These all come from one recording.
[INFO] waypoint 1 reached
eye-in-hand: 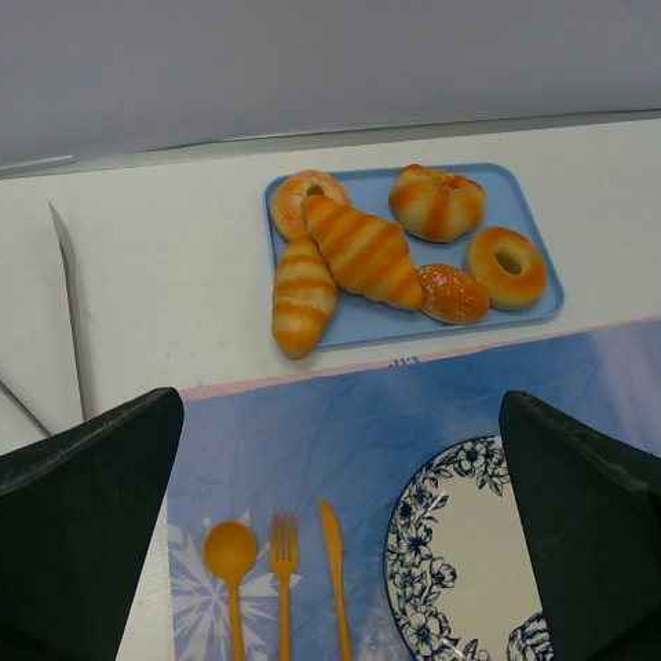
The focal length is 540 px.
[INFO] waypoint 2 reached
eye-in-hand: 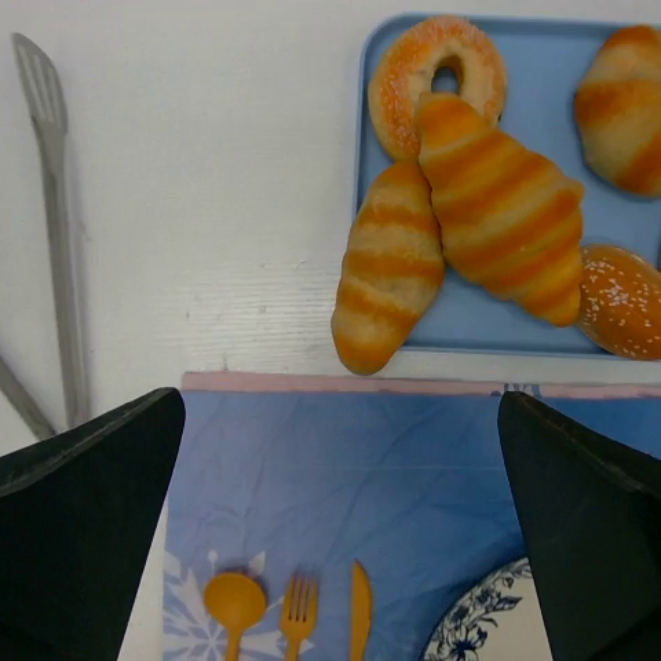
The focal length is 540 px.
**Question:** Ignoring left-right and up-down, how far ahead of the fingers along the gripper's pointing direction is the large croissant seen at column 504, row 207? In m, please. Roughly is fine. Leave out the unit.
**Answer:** 0.15

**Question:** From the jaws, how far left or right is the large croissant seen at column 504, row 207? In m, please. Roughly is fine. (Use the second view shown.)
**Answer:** right: 0.08

